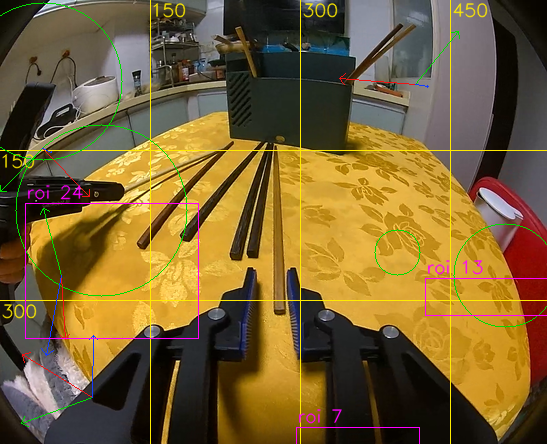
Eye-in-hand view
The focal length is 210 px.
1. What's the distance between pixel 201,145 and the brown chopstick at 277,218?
~9.5 inches.
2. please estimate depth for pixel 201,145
~13.2 inches.
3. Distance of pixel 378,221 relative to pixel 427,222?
~2.6 inches.
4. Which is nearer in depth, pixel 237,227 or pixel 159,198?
Pixel 237,227.
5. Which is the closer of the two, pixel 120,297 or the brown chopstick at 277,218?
Pixel 120,297.
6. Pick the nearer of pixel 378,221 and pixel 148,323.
Pixel 148,323.
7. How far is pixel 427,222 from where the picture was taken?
~7.0 inches.
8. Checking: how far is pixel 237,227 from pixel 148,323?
~3.8 inches.
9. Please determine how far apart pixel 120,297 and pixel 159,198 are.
~4.9 inches.
